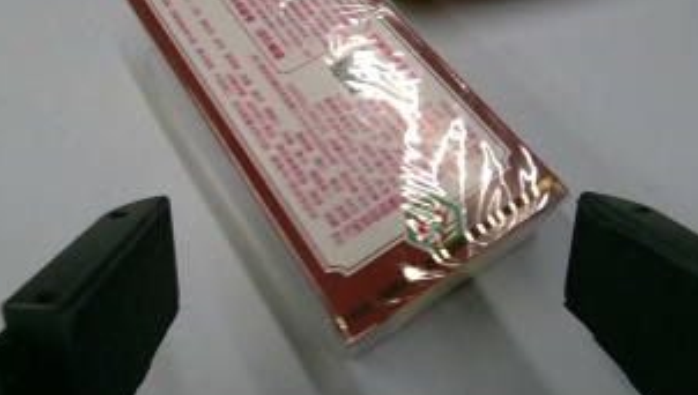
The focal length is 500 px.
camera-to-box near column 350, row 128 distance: 0.12m
